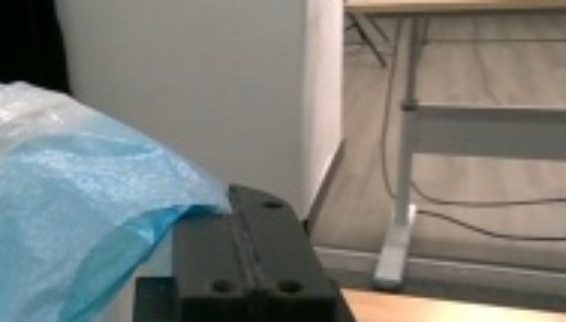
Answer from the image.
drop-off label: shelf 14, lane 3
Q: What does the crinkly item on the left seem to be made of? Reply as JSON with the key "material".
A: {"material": "plastic"}
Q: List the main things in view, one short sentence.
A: There's a black gripper, blue and white plastic, a pale wall or panel, a desk with a metal leg, and some cables on the floor.
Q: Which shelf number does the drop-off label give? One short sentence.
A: The label gives shelf 14.
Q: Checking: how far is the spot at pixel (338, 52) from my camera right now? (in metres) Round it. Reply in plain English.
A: Roughly 2.4 meters from the viewpoint.
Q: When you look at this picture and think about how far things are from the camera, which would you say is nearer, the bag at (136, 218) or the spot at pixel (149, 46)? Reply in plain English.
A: The bag at (136, 218), it seems.
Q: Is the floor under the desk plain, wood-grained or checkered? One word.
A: Wood-grained
